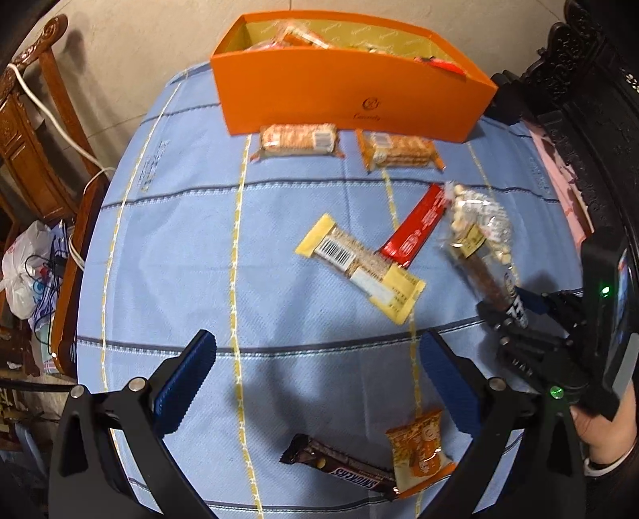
<question>Point (184, 371) or point (197, 290): which one is nearer the camera?</question>
<answer>point (184, 371)</answer>
<question>Point (343, 162) or point (457, 388): which one is nearer the camera?</question>
<answer>point (457, 388)</answer>
<question>Point (292, 184) or point (309, 433): which one is nearer the camera?</question>
<answer>point (309, 433)</answer>
<question>Point (327, 301) is how far from the camera (millimetres)? Just the number.</question>
<answer>205</answer>
